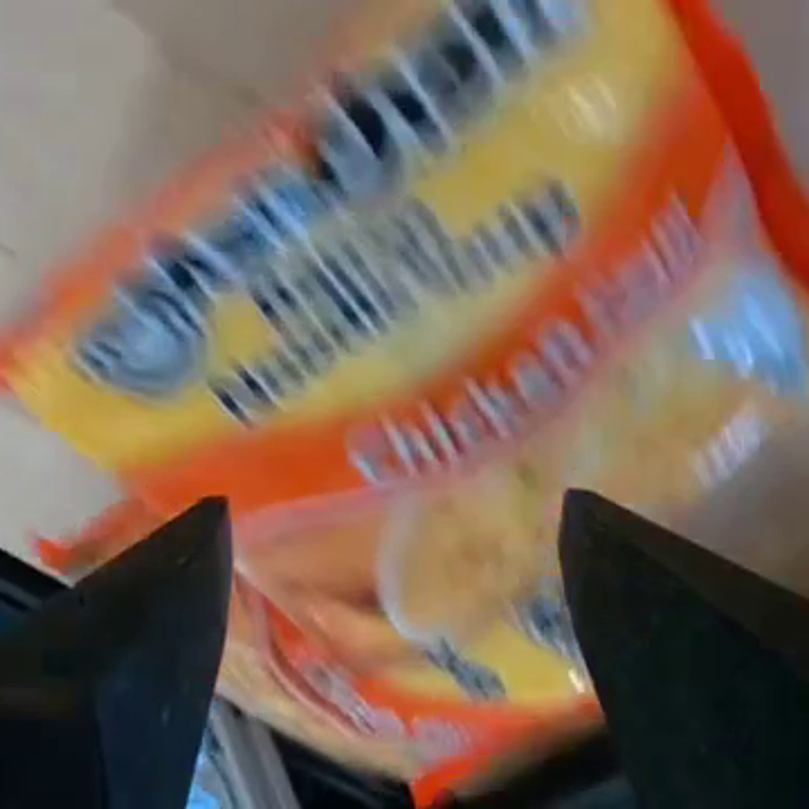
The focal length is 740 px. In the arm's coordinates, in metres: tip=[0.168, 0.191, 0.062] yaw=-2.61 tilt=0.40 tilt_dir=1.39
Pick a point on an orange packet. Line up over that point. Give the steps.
Orange packet: at (461, 385)
Spot straight below the gripper: (421, 436)
Error right in the picture ≈ 0.005 m
Error up in the picture ≈ 0.010 m
Picture right, in the arm's axes = (cos(yaw), sin(yaw)) = (cos(-2.61), sin(-2.61)) = (-0.862, -0.507)
Picture up, in the arm's axes = (-sin(yaw), cos(yaw)) = (0.507, -0.862)
Move = error right * picture right + error up * picture up = 0.005 * (-0.862, -0.507) + 0.010 * (0.507, -0.862) = (0.001, -0.011) m
Target = tip + move = (0.168, 0.191) + (0.001, -0.011) = (0.169, 0.180) m
Length of the move = sqrt(0.001^2 + (-0.011)^2) = 0.011 m
Already lined up (within 0.02 m)? 0.011 < 0.02, so yes
